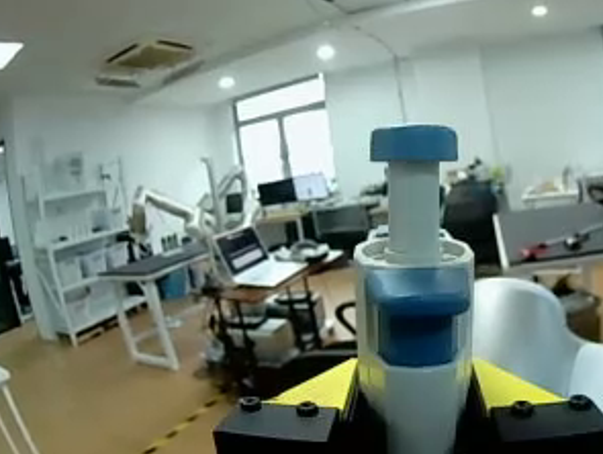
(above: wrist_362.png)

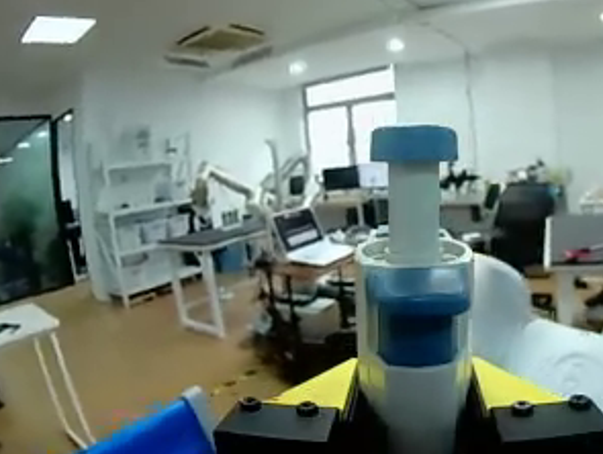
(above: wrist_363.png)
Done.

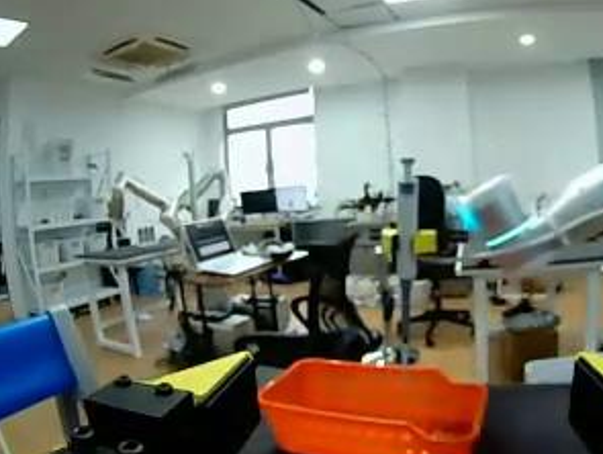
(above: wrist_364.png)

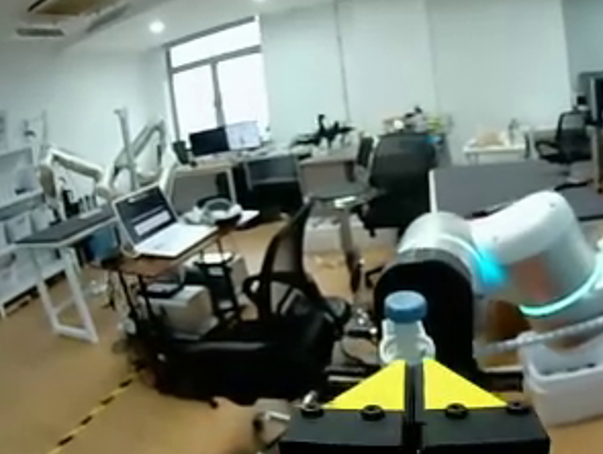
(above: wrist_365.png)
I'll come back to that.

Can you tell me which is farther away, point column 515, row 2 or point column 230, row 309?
point column 515, row 2
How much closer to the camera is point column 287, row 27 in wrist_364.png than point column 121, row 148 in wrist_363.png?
0.82 meters
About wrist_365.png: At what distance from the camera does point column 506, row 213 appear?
0.41 meters
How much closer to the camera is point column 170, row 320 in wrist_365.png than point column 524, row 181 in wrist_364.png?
2.16 meters
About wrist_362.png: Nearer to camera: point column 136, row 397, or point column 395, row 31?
point column 136, row 397
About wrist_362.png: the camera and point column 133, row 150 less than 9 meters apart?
yep
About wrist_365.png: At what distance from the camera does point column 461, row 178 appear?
2.11 meters
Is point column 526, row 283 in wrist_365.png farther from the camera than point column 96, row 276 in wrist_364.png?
nope
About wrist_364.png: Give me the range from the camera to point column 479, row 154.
4.83 meters
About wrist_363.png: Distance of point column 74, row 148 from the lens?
4.53 meters
